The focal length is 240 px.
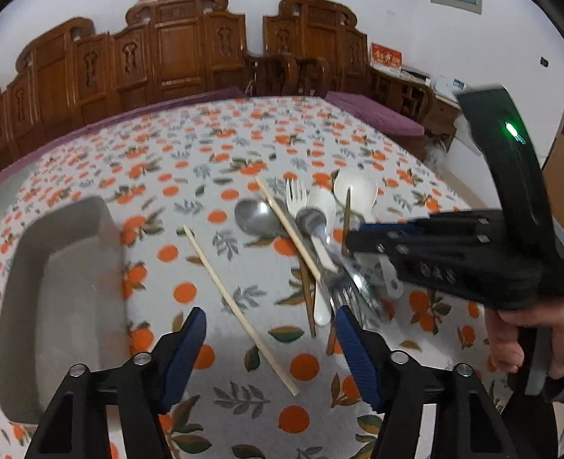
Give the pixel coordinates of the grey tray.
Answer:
(57,296)

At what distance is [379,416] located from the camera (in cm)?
12.5

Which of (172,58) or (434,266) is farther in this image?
(172,58)

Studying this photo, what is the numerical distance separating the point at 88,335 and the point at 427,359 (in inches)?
11.50

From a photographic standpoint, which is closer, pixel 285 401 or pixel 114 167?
pixel 285 401

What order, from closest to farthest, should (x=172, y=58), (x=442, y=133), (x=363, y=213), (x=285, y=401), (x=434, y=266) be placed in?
(x=434, y=266), (x=285, y=401), (x=363, y=213), (x=172, y=58), (x=442, y=133)

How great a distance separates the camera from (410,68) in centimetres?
130.4

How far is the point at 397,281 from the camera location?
20.2 centimetres

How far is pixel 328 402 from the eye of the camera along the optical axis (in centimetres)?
13.4

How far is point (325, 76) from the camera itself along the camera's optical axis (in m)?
0.70

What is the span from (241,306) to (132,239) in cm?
14.1

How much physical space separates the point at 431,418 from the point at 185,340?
0.20 meters

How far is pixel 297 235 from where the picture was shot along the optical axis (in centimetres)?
22.9

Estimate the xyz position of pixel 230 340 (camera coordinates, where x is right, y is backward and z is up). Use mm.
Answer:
(-38, -162, -82)

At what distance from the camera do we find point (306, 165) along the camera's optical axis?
34.7cm

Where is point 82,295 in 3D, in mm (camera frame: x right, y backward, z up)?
(-188, -163, -58)

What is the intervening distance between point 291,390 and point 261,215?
6.53 inches

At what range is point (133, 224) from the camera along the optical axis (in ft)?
0.77
